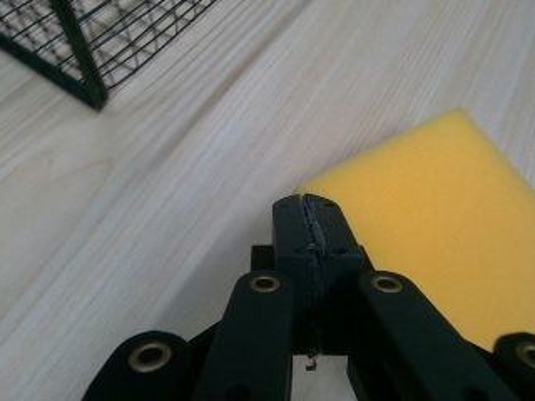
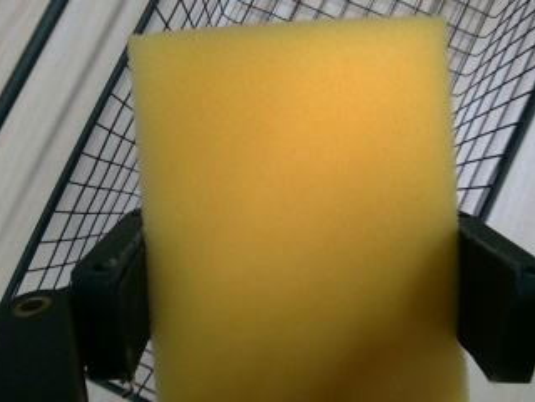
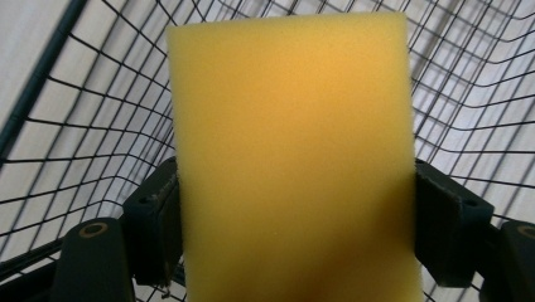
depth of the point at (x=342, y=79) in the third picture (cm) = 7
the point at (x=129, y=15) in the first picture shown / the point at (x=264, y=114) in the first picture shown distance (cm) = 8
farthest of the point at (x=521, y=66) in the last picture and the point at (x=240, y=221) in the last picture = point at (x=521, y=66) in the last picture
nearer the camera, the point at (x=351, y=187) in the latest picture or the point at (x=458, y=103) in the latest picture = point at (x=351, y=187) in the latest picture
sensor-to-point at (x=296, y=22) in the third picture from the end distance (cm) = 18
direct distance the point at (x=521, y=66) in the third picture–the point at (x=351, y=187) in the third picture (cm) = 14
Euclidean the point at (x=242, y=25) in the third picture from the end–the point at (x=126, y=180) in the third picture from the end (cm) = 10
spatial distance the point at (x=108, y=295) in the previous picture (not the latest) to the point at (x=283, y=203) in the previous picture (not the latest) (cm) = 4
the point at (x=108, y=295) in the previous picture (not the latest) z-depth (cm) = 6
